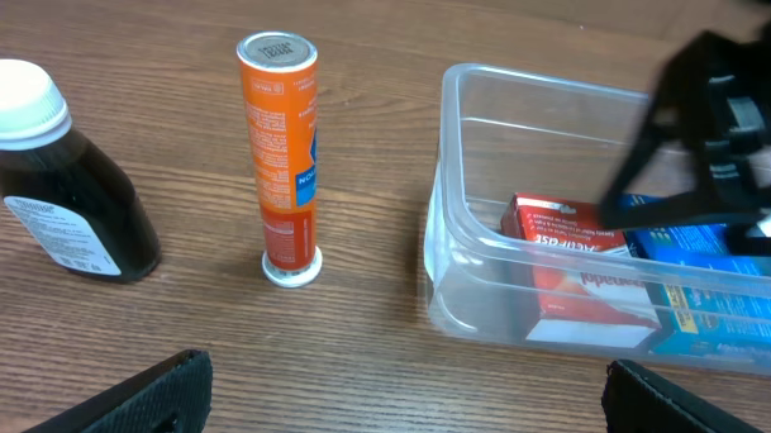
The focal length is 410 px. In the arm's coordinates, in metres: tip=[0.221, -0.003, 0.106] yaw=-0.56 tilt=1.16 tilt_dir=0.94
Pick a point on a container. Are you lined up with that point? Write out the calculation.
Container: pixel (536, 137)
Where the gripper would land if it went straight down: below the picture
Offset right in the picture ≈ 0.092 m
Offset up in the picture ≈ 0.176 m
Picture right, in the arm's axes = (cos(yaw), sin(yaw)) = (cos(-0.56), sin(-0.56)) = (0.847, -0.531)
Picture up, in the arm's axes = (-sin(yaw), cos(yaw)) = (0.531, 0.847)
Move = offset right × picture right + offset up × picture up = 0.092 × (0.847, -0.531) + 0.176 × (0.531, 0.847) = (0.171, 0.100) m
Target = tip + move = (0.221, -0.003) + (0.171, 0.100) = (0.392, 0.097) m
Length of the move = √(0.171² + 0.100²) = 0.198 m
Lined up (within 0.02 m)? 0.198 ≥ 0.02, so no
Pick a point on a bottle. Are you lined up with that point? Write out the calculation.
Bottle: pixel (66, 189)
Where the gripper would land if it went straight down: below the picture
Offset right in the picture ≈ -0.134 m
Offset up in the picture ≈ 0.085 m
Picture right, in the arm's axes = (cos(yaw), sin(yaw)) = (cos(-0.56), sin(-0.56)) = (0.847, -0.531)
Picture up, in the arm's axes = (-sin(yaw), cos(yaw)) = (0.531, 0.847)
Move = offset right × picture right + offset up × picture up = -0.134 × (0.847, -0.531) + 0.085 × (0.531, 0.847) = (-0.068, 0.143) m
Target = tip + move = (0.221, -0.003) + (-0.068, 0.143) = (0.153, 0.140) m
Length of the move = √((-0.068)² + 0.143²) = 0.158 m
Lined up (within 0.02 m)? 0.158 ≥ 0.02, so no
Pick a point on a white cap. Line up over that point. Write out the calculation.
White cap: pixel (34, 115)
Where the gripper would land if it went straight down: below the picture
Offset right in the picture ≈ -0.135 m
Offset up in the picture ≈ 0.091 m
Picture right, in the arm's axes = (cos(yaw), sin(yaw)) = (cos(-0.56), sin(-0.56)) = (0.847, -0.531)
Picture up, in the arm's axes = (-sin(yaw), cos(yaw)) = (0.531, 0.847)
Move = offset right × picture right + offset up × picture up = -0.135 × (0.847, -0.531) + 0.091 × (0.531, 0.847) = (-0.066, 0.149) m
Target = tip + move = (0.221, -0.003) + (-0.066, 0.149) = (0.155, 0.146) m
Length of the move = √((-0.066)² + 0.149²) = 0.163 m
Already lined up (within 0.02 m)? 0.163 ≥ 0.02, so no
